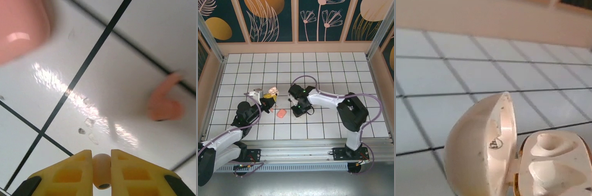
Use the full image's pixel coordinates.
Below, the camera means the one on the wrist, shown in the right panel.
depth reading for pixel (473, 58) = 58.5 cm
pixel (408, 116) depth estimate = 39.8 cm
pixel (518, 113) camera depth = 48.2 cm
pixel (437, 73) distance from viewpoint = 50.2 cm
